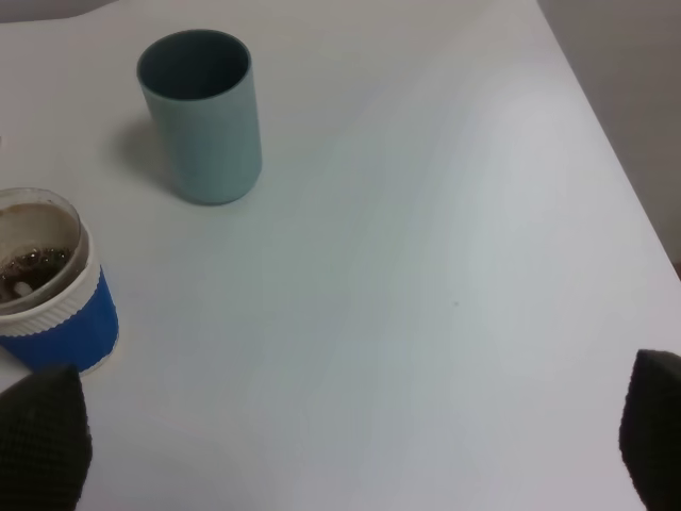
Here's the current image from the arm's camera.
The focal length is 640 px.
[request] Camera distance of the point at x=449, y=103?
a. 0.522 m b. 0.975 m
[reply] a
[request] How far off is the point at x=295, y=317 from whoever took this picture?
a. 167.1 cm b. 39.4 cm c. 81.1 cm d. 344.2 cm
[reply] b
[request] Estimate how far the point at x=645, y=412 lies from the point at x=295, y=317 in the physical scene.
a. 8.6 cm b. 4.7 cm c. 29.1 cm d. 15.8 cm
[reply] c
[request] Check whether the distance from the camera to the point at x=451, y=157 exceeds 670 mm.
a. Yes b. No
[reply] b
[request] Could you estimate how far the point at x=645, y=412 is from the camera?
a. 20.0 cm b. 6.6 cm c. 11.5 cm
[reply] c
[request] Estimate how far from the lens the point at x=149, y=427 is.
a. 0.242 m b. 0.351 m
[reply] b
